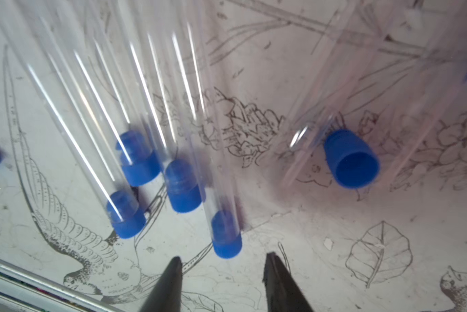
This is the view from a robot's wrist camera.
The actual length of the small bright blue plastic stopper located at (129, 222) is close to 0.023 m.
